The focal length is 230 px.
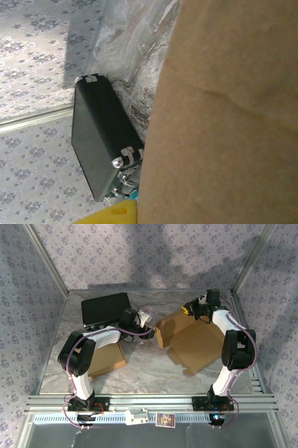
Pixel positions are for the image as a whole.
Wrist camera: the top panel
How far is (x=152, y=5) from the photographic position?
11.76 inches

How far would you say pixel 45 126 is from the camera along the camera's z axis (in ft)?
2.742

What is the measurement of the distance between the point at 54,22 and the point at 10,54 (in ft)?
0.400

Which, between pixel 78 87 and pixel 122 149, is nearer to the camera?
pixel 122 149

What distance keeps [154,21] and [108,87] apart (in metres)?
0.197

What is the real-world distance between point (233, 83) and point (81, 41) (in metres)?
0.515

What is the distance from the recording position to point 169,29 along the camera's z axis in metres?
0.283

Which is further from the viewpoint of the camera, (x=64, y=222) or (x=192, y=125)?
(x=64, y=222)

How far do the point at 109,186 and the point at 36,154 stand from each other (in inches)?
17.47

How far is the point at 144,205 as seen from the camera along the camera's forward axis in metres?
0.067

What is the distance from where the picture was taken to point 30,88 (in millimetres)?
627

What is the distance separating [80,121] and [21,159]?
415 millimetres

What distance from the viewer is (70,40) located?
497mm

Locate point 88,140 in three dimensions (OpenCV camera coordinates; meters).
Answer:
(-0.132, 0.062, 0.487)

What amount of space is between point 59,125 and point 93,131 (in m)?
0.487

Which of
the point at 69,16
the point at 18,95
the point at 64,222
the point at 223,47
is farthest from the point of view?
the point at 64,222

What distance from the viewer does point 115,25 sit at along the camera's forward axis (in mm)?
394

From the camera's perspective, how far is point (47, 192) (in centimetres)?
76.2

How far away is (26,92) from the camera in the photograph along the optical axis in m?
0.643

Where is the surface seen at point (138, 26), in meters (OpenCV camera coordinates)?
(-0.016, -0.124, 0.338)

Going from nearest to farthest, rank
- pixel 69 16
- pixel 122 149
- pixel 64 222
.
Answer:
pixel 122 149, pixel 69 16, pixel 64 222

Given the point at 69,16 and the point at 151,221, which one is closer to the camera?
the point at 151,221

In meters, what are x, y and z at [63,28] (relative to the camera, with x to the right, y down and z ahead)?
(-0.172, -0.166, 0.452)
